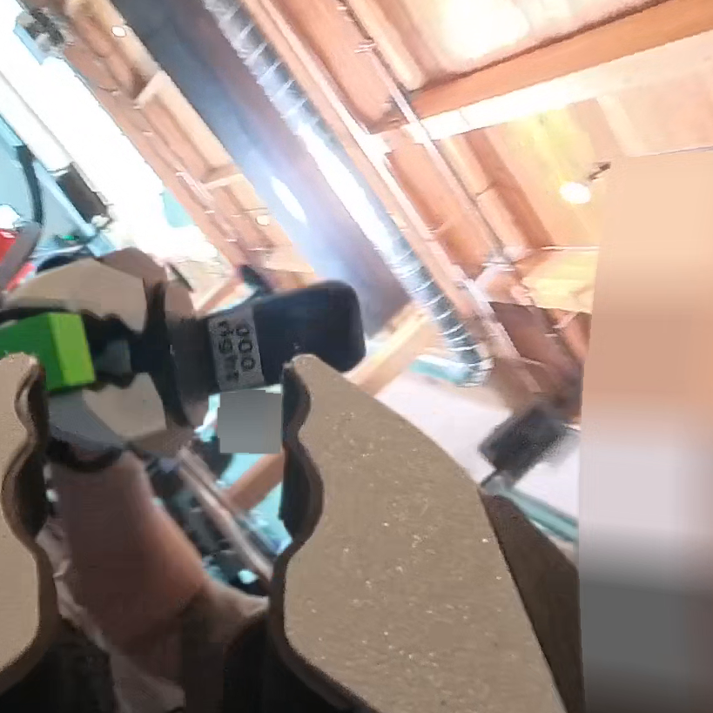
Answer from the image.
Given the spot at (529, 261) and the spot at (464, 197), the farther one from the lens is the spot at (529, 261).
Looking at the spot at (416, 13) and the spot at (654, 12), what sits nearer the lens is the spot at (654, 12).
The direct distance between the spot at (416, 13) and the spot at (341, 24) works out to 0.5 metres.
